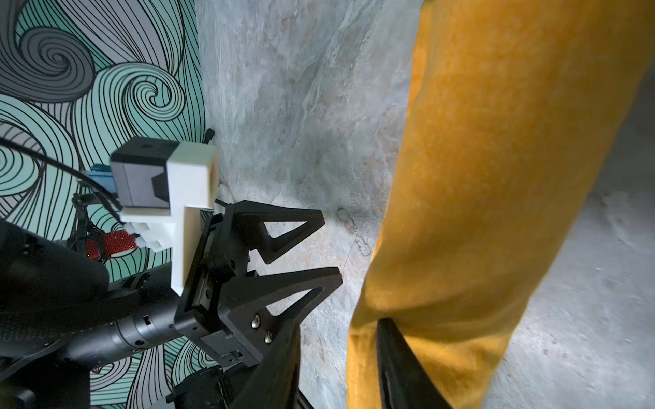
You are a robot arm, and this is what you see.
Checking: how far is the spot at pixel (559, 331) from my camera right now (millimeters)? 123 mm
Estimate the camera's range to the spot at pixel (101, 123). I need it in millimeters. 487 mm
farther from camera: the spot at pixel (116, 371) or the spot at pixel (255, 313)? The spot at pixel (116, 371)
